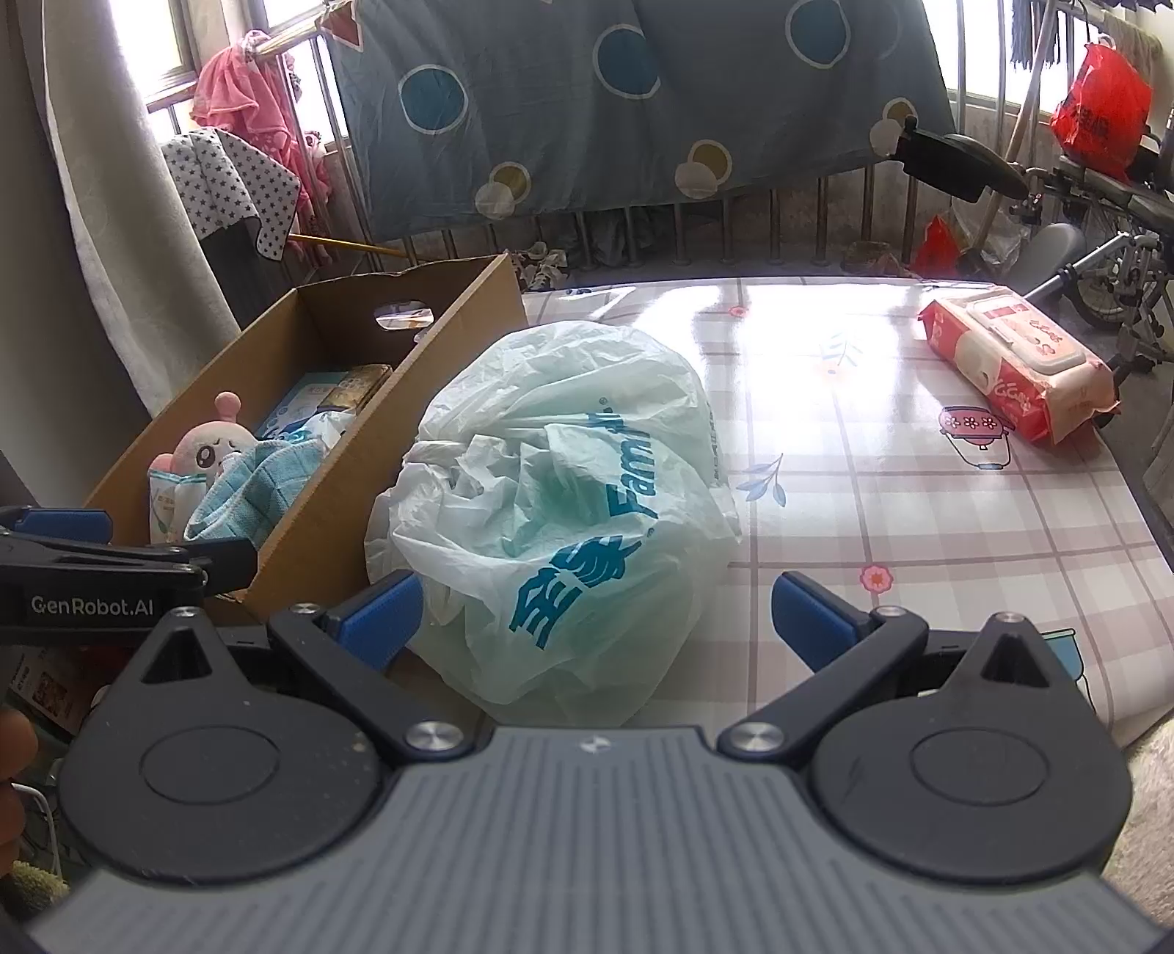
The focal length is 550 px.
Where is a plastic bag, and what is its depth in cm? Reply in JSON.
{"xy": [560, 505], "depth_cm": 21.9}
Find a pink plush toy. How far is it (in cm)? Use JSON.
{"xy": [205, 445], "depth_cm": 38.7}
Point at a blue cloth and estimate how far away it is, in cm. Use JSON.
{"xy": [258, 485], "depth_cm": 32.6}
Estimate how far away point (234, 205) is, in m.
0.885
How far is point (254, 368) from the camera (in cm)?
49.8
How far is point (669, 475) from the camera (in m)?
0.233
